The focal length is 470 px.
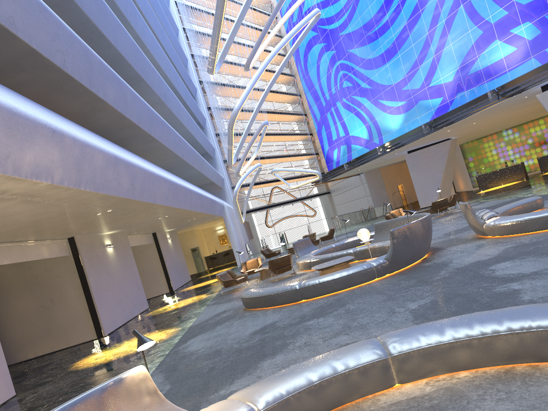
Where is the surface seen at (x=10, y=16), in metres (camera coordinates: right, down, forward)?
(-4.11, -3.21, 7.41)

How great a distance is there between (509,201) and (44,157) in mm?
17970

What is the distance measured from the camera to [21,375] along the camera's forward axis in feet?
41.6

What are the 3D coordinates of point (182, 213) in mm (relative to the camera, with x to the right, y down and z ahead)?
(-3828, -332, 19898)

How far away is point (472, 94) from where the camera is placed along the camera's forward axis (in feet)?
78.0

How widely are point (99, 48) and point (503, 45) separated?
17149mm

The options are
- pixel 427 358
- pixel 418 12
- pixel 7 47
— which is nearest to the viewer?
pixel 427 358

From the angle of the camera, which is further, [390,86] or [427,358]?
[390,86]

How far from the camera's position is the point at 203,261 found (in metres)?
38.8

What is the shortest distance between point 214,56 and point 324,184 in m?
42.5

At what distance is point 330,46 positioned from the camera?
35216 mm

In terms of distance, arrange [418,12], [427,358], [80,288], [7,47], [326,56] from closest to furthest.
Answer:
[427,358] → [7,47] → [80,288] → [418,12] → [326,56]

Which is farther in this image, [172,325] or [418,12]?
[418,12]

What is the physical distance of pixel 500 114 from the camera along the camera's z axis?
2623cm

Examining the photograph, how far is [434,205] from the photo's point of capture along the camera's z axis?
22.0 meters

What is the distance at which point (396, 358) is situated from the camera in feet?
14.7

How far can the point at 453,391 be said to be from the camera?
13.6 feet

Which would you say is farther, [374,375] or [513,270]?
[513,270]

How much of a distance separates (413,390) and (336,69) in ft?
110

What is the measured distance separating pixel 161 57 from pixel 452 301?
68.0 feet

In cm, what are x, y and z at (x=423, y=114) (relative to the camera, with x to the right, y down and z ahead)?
(870, -627, 2768)

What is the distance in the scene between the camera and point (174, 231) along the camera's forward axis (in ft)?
102

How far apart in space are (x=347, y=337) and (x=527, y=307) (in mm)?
2853
